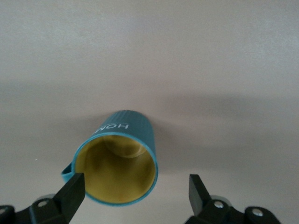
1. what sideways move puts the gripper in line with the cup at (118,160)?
Looks like 0.034 m left.
